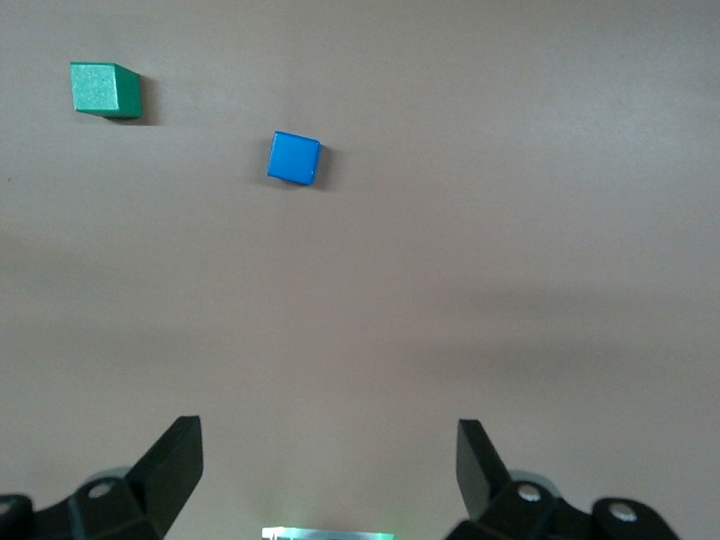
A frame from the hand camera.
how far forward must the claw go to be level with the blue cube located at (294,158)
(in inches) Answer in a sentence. The approach-axis offset between the TCP and the blue cube located at (294,158) is 13.3 in.
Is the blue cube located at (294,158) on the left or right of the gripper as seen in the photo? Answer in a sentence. To bring the tool in line with the blue cube located at (294,158), nudge it left.
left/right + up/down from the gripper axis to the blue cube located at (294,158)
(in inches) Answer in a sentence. Aligning the claw with the blue cube located at (294,158) in the gripper's frame takes 2.4 in to the left and 5.8 in up.
